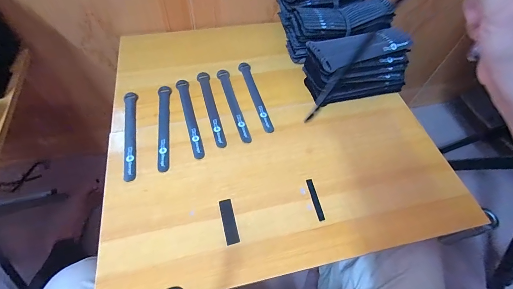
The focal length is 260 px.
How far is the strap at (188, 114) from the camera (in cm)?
51.0
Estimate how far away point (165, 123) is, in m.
0.491
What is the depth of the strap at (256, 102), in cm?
54.3
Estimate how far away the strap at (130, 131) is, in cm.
47.9
